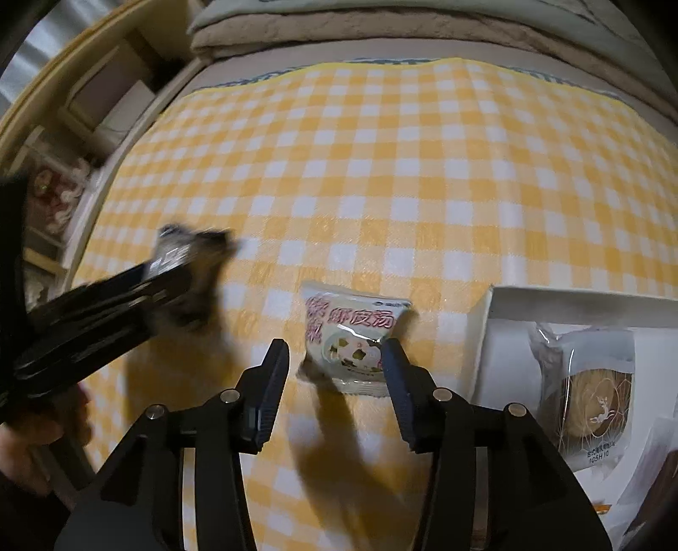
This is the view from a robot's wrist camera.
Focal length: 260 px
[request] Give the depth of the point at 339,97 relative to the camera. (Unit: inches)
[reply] 9.1
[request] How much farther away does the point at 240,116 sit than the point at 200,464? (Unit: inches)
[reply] 8.8
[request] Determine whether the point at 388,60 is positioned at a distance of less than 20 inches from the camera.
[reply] Yes
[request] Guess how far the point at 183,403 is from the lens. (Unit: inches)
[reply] 6.7
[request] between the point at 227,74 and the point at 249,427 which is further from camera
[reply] point at 227,74
